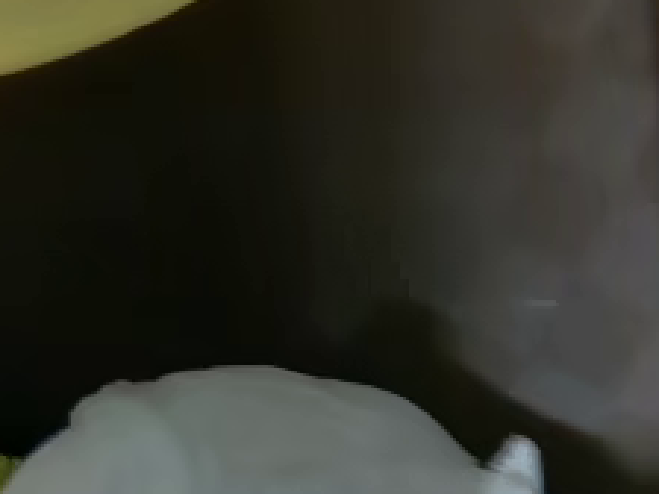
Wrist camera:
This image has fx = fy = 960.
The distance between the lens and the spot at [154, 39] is 0.123 m.
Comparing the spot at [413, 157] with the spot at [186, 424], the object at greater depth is the spot at [413, 157].
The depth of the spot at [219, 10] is 0.124 m.
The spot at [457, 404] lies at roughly 0.130 m from the camera.
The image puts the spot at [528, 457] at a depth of 0.130 m.
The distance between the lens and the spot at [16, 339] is 0.120 m.
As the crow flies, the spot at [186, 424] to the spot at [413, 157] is 0.047 m.
